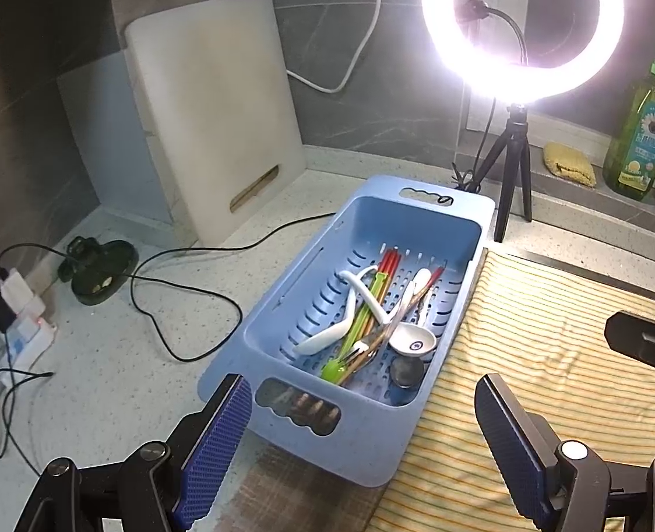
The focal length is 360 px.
Can the camera see the tripod right now?
Yes

Point (371, 439) and point (150, 101): which one is nearer to the camera? Tell me briefly.
Of the two, point (371, 439) and point (150, 101), the one nearest the camera is point (371, 439).

Point to a white ladle-spoon. Don't guess: give "missing" if it isn't shown.
(414, 341)

How far are point (271, 310) and the blue slotted basket @ (306, 298) from each other? Tell me briefly. Don't guess: give "missing" if it isn't shown.
Point (271, 310) and the blue slotted basket @ (306, 298) are 0.065 metres apart.

